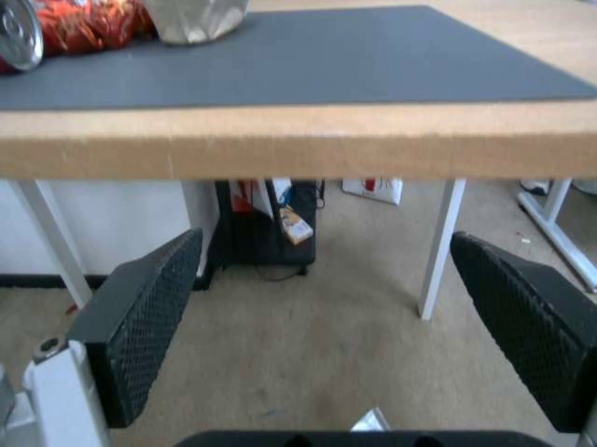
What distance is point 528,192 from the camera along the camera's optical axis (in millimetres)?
1509

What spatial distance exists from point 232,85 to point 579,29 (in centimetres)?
40.8

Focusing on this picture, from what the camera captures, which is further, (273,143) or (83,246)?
(83,246)

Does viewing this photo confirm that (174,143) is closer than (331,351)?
Yes

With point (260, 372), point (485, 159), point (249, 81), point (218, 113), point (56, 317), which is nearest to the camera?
point (485, 159)

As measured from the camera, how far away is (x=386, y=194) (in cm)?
148.2

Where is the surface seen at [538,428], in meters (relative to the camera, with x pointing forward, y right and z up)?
(0.774, 0.616, -0.395)

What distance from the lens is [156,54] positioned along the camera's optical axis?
305 mm

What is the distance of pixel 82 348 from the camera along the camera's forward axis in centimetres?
6.4

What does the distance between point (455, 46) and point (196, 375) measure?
0.900 metres

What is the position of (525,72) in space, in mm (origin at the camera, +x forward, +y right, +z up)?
(228, 173, 87)

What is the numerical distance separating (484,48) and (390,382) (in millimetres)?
760

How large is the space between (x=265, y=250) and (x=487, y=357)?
0.783m

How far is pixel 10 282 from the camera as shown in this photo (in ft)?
3.803

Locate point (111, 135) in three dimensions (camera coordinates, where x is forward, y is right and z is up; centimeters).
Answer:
(17.1, -10.8, 3.8)

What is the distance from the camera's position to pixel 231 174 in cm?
17.0

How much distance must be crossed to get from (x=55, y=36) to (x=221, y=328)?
32.61 inches

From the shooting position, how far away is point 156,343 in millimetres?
84

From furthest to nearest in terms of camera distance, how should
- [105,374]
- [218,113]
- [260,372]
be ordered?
[260,372] > [218,113] > [105,374]

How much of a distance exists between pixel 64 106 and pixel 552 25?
52.1cm

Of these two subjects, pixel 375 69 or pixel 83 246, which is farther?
pixel 83 246

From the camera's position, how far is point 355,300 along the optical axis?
1.086 metres

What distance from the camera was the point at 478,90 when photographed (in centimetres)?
20.3
